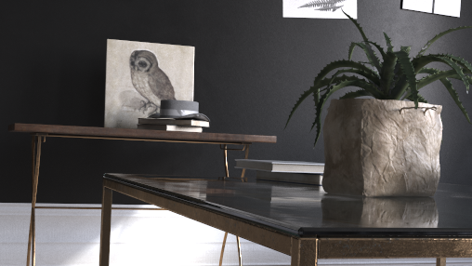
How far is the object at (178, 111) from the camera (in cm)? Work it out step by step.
Edges: (148, 116), (209, 118)
Actual size: about 28.7 cm
Size in the image = sqrt((209 - 148)^2 + (118 - 116)^2) = 61 px
Focal length: about 820 px
Depth = focal length * actual size / size in the image = 820 * 28.7 / 61 = 385.8 cm
